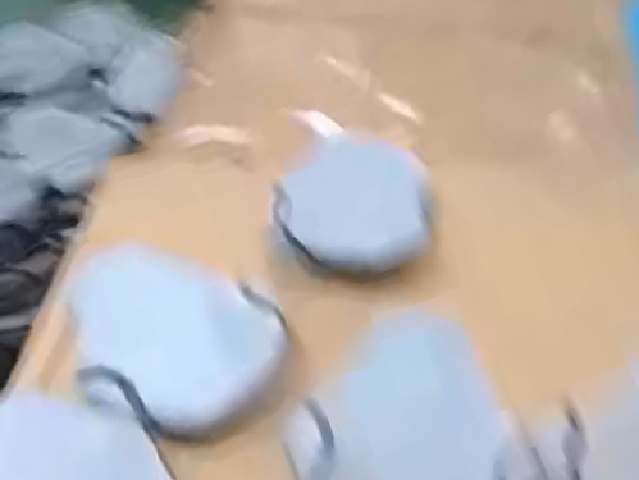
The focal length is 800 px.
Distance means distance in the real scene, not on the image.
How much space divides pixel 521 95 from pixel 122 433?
709mm

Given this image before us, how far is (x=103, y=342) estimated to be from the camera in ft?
2.684

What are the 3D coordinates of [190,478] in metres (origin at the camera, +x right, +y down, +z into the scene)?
(-0.122, 0.224, 0.754)

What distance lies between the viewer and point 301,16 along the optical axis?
1.455 meters

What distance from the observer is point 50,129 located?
1.472 m

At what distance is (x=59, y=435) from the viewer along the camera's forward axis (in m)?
0.762

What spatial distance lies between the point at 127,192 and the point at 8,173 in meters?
0.400

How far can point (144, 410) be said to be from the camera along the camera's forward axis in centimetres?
77.1

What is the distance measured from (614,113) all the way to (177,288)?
676mm

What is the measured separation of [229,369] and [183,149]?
0.428m

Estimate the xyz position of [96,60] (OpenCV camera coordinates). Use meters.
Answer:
(-0.477, -0.383, 1.705)

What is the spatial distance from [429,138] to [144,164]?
0.401 metres

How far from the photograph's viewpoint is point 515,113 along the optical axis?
1.125m

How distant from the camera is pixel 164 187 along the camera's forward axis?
110.3cm

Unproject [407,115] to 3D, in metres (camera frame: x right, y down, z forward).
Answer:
(0.121, -0.171, 1.113)

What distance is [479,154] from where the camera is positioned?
43.55 inches

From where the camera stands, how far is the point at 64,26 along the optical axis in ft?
5.688

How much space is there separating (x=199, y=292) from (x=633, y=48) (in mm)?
719
